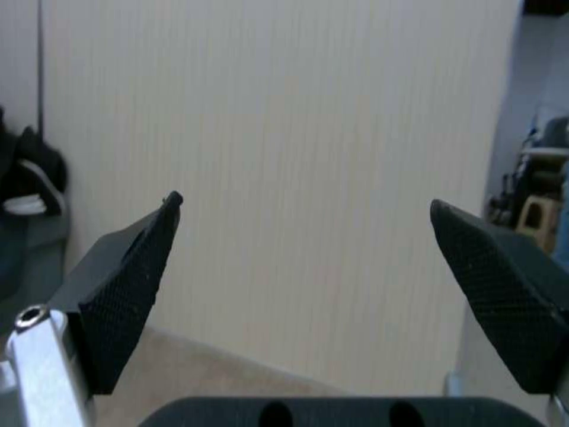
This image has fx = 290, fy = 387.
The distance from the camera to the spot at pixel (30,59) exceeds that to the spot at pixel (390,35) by 20.6 centimetres.
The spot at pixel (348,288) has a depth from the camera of 76.2 centimetres.
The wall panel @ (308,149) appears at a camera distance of 74.9 centimetres.
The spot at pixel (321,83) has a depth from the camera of 72.6 centimetres.
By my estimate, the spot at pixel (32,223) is 78.7 centimetres from the camera.
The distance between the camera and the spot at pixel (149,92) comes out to 82.2 centimetres.
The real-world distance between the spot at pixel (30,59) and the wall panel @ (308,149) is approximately 89.0 centimetres.
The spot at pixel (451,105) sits 67.3 centimetres from the camera.
